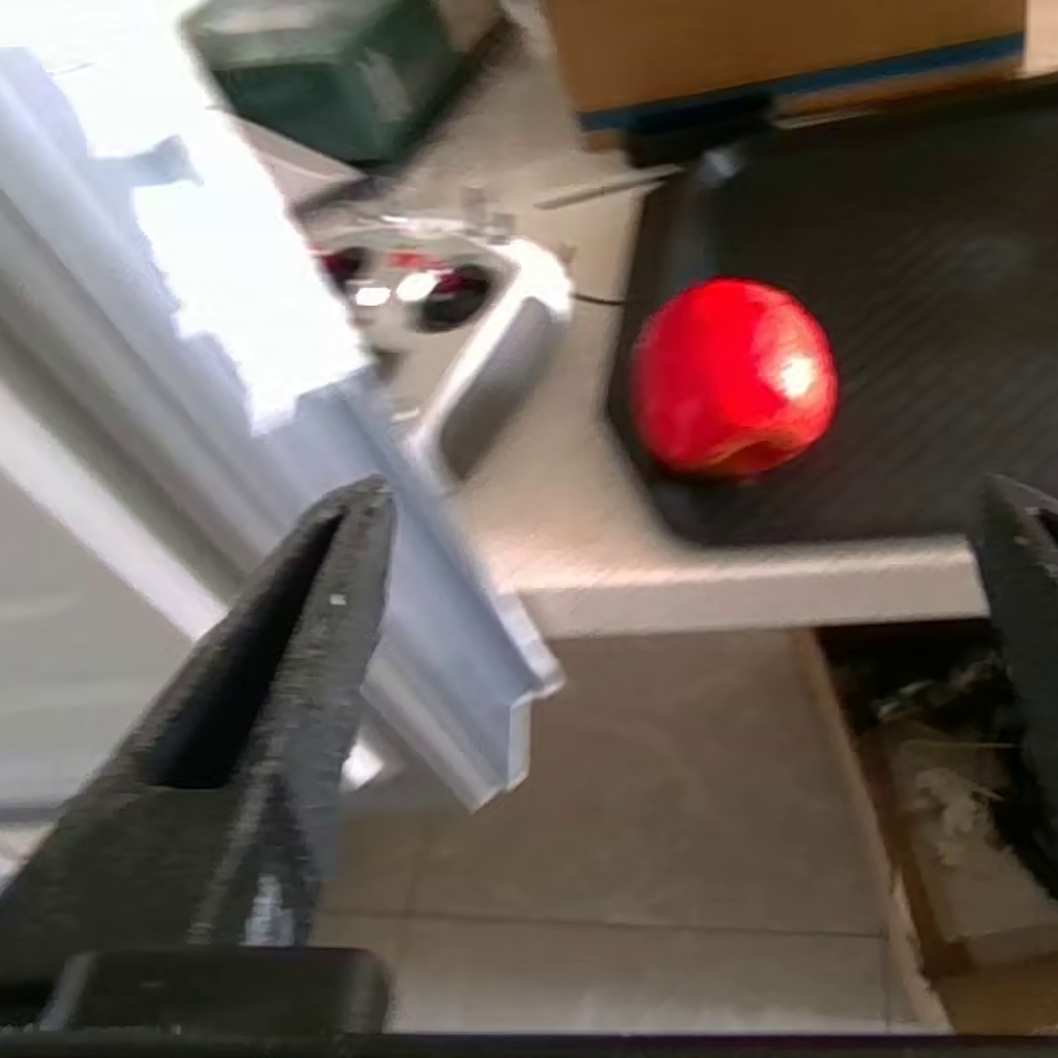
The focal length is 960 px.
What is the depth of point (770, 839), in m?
1.206
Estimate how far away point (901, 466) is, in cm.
39.3
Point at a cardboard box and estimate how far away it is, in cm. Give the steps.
Location: (659, 56)
Edge pixels: (562, 71), (1011, 71)
Size in the image = 1011 - 562 = 449 px
Physical size ≈ 25.8 cm
Distance from the camera = focal length × physical size / size in the image = 960 × 25.8 / 449 = 55.2 cm
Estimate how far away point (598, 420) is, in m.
0.458
